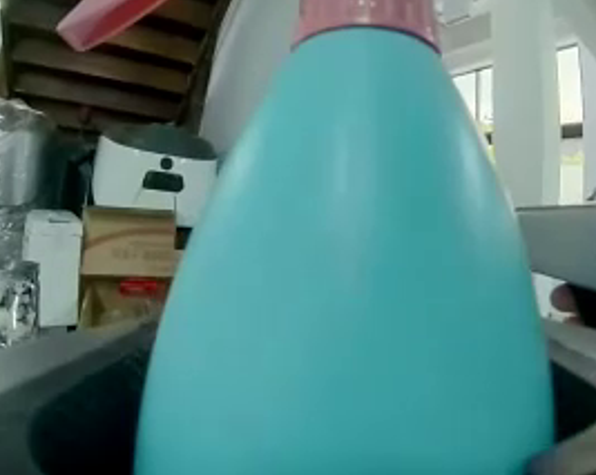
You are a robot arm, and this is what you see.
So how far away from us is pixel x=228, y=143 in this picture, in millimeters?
1718 millimeters
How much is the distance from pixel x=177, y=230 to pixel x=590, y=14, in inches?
120.2 inches
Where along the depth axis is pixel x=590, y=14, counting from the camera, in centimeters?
155.3 centimeters
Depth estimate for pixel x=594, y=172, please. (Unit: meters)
4.489 meters
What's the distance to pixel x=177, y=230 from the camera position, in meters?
1.368 meters
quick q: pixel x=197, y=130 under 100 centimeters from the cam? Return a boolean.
False
